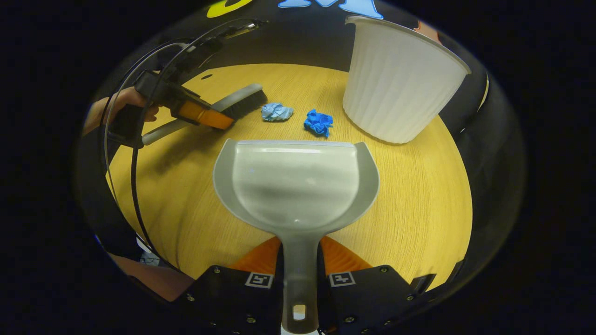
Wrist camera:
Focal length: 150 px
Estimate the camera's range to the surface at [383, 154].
0.226 m
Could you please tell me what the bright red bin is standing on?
The bin is white, and it's on a wooden table.
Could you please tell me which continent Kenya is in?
Kenya is in Africa.
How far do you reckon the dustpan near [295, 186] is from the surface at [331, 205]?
0.049 m
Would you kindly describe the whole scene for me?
A gripper in the foreground holds a pale dustpan over a light wooden tabletop, seen through a wide fisheye lens. Two crumpled blue pieces lie just beyond the dustpan, with a brush on the left and a pale bin on the right. A person's hand is visible at the left, by the device holding the brush.
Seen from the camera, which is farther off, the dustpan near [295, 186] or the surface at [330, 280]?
The dustpan near [295, 186]
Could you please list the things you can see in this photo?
I can see a dustpan, a brush held by a second gripper, two crumpled blue pieces, a white bin and a wooden table.
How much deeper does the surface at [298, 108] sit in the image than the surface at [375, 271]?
0.213 m
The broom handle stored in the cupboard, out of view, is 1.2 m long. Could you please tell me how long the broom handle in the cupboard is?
It's 1.2 m long.
